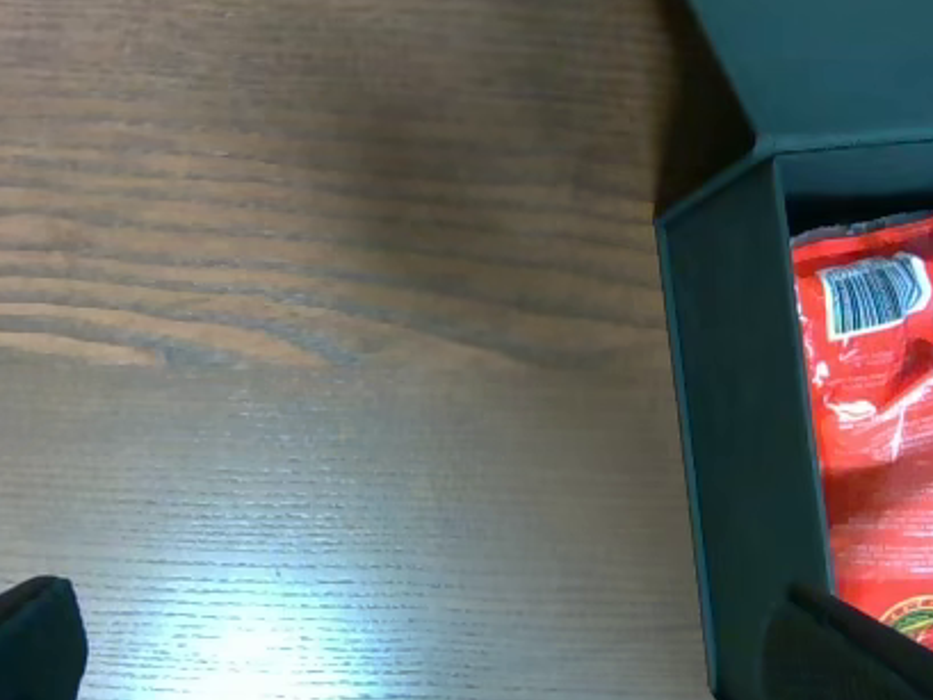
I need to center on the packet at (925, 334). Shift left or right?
Right
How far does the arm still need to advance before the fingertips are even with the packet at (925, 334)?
13.5 centimetres
